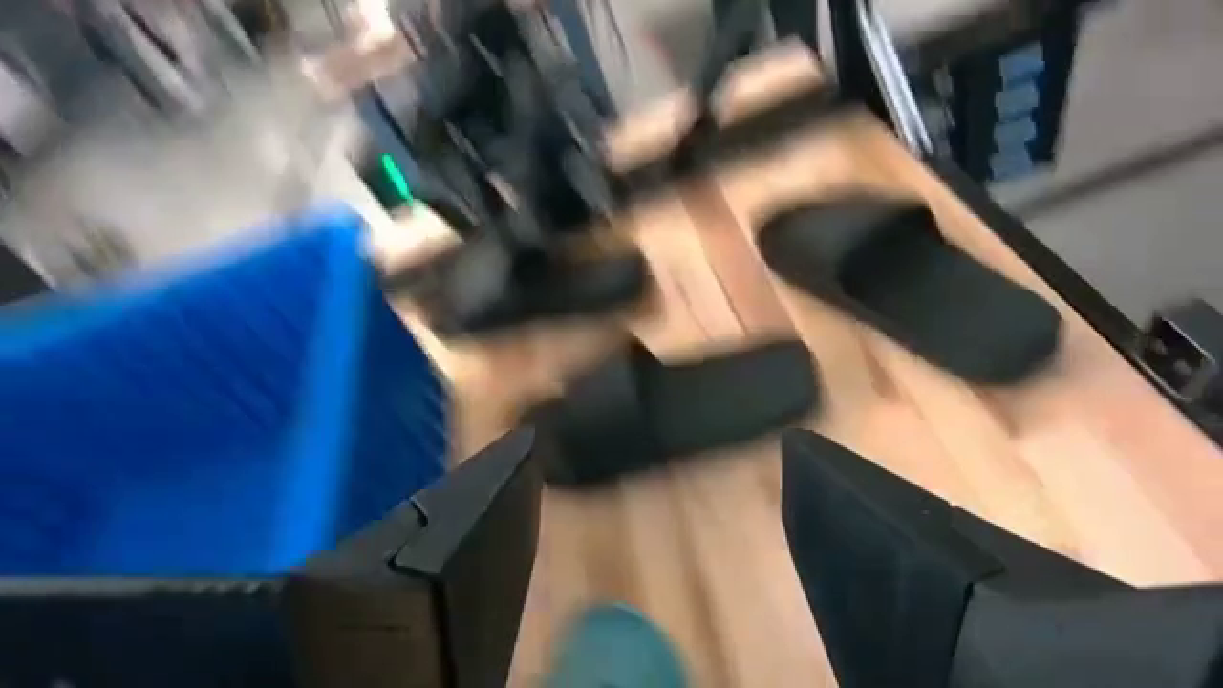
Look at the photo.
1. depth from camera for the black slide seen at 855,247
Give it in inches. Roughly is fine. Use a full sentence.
The z-distance from the camera to the black slide seen at 855,247 is 20 in.
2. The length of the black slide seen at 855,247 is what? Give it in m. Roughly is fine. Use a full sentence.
The longest visible dimension of the black slide seen at 855,247 is 0.23 m.
